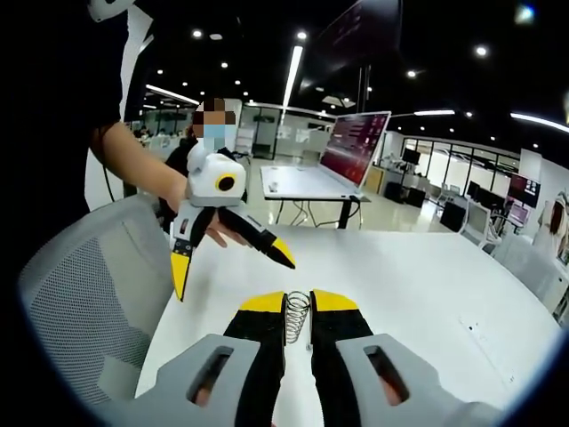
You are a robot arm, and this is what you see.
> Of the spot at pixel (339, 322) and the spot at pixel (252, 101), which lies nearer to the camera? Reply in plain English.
That would be the spot at pixel (339, 322).
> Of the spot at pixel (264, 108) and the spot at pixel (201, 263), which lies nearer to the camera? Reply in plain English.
That would be the spot at pixel (201, 263).
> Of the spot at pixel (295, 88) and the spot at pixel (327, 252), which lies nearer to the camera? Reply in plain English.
That would be the spot at pixel (327, 252).
